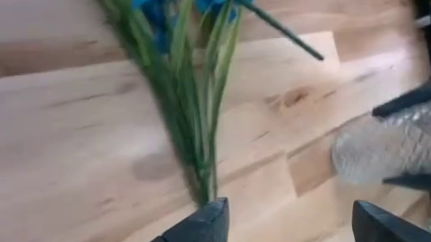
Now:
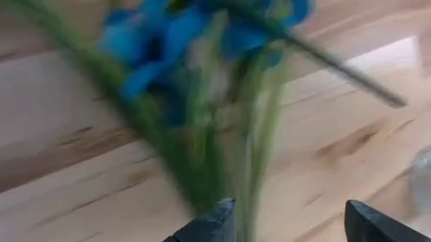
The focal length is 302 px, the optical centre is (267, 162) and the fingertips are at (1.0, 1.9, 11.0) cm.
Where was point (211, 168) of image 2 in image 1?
[185, 88]
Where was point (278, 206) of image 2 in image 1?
[233, 133]
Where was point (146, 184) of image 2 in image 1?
[134, 94]
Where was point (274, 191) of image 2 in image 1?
[230, 120]
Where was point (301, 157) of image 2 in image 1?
[251, 99]
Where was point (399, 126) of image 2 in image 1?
[324, 94]
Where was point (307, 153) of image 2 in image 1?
[256, 98]
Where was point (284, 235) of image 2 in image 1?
[238, 160]
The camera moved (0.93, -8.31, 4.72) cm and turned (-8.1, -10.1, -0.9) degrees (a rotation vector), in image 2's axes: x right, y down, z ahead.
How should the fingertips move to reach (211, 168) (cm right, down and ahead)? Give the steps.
Same point in image 1: (185, 88)
Lens distortion: small
Corrected for the turn = (185, 88) rotated by (8.1, 10.1, 0.9) degrees = (239, 43)
Parallax in y = 43 - 168 = -125 px
Pixels from centre = 43 - 162 = -119 px
Depth = (focal length * move down - pixels from centre * move ahead) / parallax = (302 * (-8.31) - (-119) * 4.72) / (-125) = (-2509.62 - (-561.68)) / (-125) = -1947.94 / (-125) = 15.6 cm
Right of the camera = (x - centre x) * depth / focal length = (211 - 267) * 15.6 / 302 = -2.9 cm
Down from the camera = (y - centre y) * depth / focal length = (168 - 162) * 15.6 / 302 = 0.3 cm
From the fingertips = (right, down, depth) - fingertips = (-2.9, 0.3, 15.6) - (1.0, 1.9, 11.0) = (-3.9, -1.6, 4.6) cm
If I closed now, would that point be between the fingertips? no
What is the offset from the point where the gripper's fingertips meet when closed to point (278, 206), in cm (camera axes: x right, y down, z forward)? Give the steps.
Same point in image 1: (233, 133)
Lens distortion: small
Corrected for the turn = (233, 133) rotated by (8.1, 10.1, 0.9) degrees = (287, 89)
Parallax in y = 89 - 206 = -117 px
Pixels from centre = 89 - 162 = -73 px
Depth = (focal length * move down - pixels from centre * move ahead) / parallax = (302 * (-8.31) - (-73) * 4.72) / (-117) = (-2509.62 - (-344.56)) / (-117) = -2165.06 / (-117) = 18.5 cm
Right of the camera = (x - centre x) * depth / focal length = (278 - 267) * 18.5 / 302 = 0.7 cm
Down from the camera = (y - centre y) * depth / focal length = (206 - 162) * 18.5 / 302 = 2.7 cm
From the fingertips = (right, down, depth) - fingertips = (0.7, 2.7, 18.5) - (1.0, 1.9, 11.0) = (-0.3, 0.8, 7.5) cm
If I closed now, would that point be between the fingertips? no
